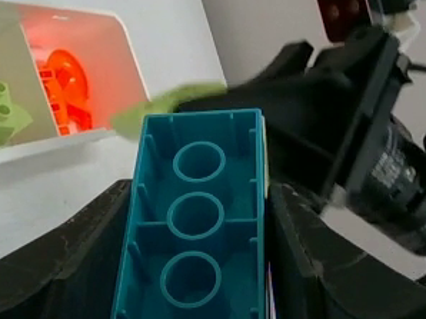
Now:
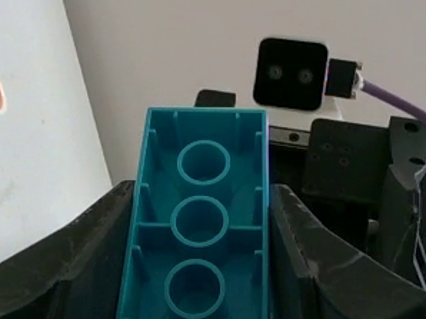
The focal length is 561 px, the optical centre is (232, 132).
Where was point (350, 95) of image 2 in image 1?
moved
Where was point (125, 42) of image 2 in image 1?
[264, 39]
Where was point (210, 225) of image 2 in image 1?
moved
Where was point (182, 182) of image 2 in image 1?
moved
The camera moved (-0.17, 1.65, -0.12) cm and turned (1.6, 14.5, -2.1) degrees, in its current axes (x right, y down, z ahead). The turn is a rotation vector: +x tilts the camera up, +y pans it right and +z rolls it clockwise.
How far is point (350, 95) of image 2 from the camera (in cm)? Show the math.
Same point in image 1: it moved, so can't triangulate
Depth by eye ≈ 33.4 cm
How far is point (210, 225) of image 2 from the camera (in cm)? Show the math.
Same point in image 1: it moved, so can't triangulate
Depth by eye ≈ 13.6 cm
